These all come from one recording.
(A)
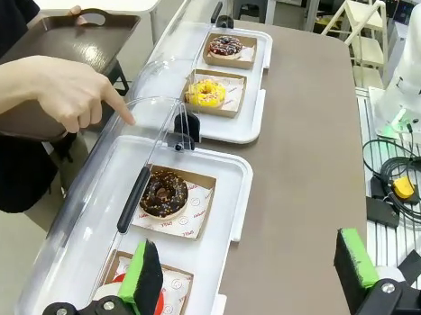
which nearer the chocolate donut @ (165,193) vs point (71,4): the chocolate donut @ (165,193)
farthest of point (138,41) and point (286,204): point (138,41)
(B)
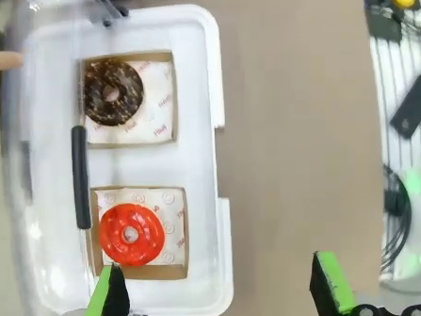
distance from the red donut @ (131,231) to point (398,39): 0.64 m
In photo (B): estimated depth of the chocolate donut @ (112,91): 0.46 m
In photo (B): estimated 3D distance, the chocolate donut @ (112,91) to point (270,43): 0.24 m
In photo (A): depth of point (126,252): 0.55 m
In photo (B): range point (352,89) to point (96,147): 0.39 m
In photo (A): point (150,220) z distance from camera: 0.58 m
